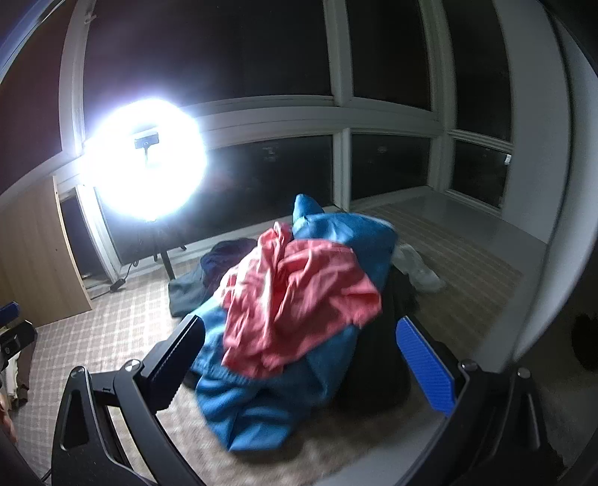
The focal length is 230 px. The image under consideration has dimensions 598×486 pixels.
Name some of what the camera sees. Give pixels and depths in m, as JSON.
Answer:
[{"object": "pink garment", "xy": [299, 295], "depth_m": 0.281}]

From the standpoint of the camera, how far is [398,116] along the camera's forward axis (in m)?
0.796

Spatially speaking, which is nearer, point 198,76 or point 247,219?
point 198,76

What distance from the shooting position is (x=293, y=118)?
2.072ft

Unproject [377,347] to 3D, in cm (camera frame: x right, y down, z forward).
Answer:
(9.7, 12.3, 25.5)

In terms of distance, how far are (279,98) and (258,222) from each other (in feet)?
1.405

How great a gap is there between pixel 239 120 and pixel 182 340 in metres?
0.636

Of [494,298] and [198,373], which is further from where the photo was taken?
[494,298]

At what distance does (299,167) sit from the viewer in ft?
2.535

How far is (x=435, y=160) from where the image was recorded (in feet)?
3.466

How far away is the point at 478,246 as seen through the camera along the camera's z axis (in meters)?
0.613

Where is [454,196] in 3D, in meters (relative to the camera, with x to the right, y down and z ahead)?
(0.862, -0.288, 1.045)

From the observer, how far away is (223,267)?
44.4cm

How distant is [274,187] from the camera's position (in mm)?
764

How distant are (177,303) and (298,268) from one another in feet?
0.890

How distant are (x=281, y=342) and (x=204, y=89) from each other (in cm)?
67.7

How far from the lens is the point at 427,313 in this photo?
1.362 ft

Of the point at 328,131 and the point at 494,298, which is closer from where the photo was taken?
the point at 494,298
